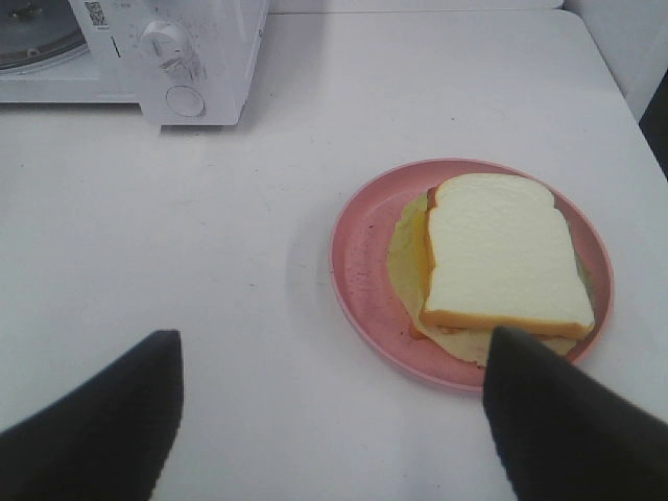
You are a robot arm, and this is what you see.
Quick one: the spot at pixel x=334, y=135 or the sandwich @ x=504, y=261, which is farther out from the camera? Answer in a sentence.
Of the pair the sandwich @ x=504, y=261 and the spot at pixel x=334, y=135, the one farther out is the spot at pixel x=334, y=135.

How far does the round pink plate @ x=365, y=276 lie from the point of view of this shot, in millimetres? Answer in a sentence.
From the lens, the round pink plate @ x=365, y=276 is about 418 mm away.

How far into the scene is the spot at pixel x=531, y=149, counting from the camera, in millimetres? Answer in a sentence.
The depth of the spot at pixel x=531, y=149 is 515 mm.

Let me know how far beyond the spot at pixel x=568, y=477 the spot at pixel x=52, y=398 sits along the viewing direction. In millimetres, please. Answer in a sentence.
The spot at pixel x=52, y=398 sits deeper in the scene than the spot at pixel x=568, y=477, by 283 mm.

